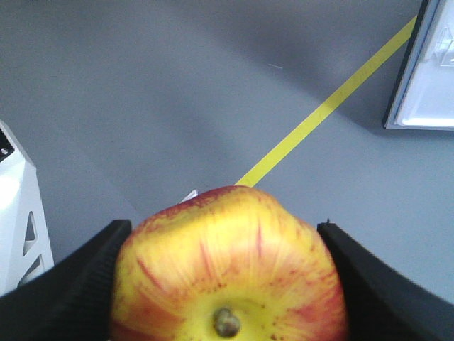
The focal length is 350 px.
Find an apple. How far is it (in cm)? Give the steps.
Pixel: (223, 266)
Edges: (116, 263), (333, 263)
Size in the image = 333 − 116 = 217 px
Real size ≈ 6.2 cm
Depth = focal length × real size ÷ size in the image = 350 × 6.2 ÷ 217 = 10.0 cm
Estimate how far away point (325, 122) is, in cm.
129.5
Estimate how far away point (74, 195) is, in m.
1.294
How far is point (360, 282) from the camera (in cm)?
8.9
